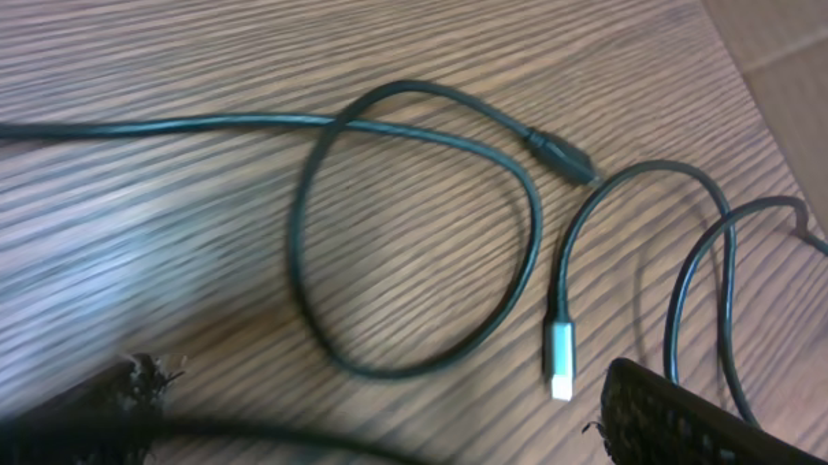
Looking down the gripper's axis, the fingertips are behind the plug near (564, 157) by 11 cm.
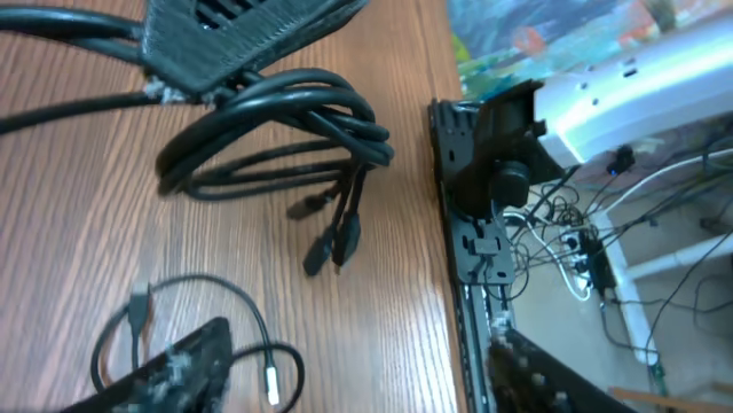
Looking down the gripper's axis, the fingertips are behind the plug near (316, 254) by 25 cm.
